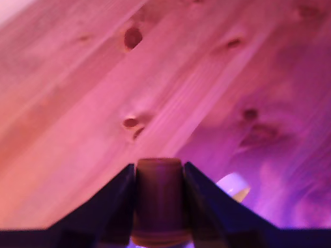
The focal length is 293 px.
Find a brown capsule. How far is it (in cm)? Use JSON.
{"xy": [159, 198], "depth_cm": 11.2}
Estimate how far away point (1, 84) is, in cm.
40.1
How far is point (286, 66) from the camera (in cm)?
33.8
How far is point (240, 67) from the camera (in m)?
0.349
